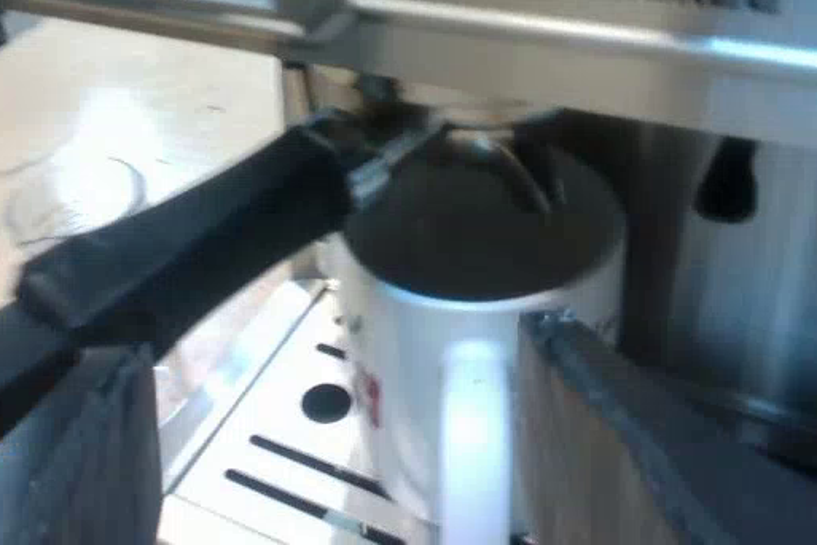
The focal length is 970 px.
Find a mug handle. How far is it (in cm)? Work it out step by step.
Pixel: (476, 386)
Endpoints: (440, 442), (510, 444)
Size in the image = √((510 − 440)² + (444 − 442)²) = 70 px
Physical size ≈ 1.6 cm
Depth = focal length × physical size / size in the image = 970 × 1.6 / 70 = 22.2 cm
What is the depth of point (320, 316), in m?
0.382
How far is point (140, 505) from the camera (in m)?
0.110
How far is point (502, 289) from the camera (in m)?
0.249
